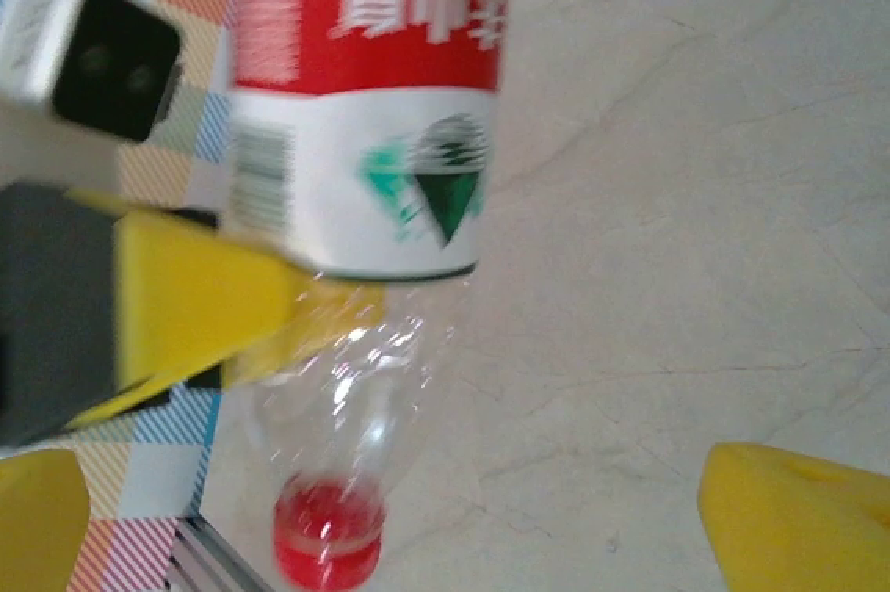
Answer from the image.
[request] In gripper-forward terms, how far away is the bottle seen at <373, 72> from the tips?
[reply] Around 55 millimetres forward.
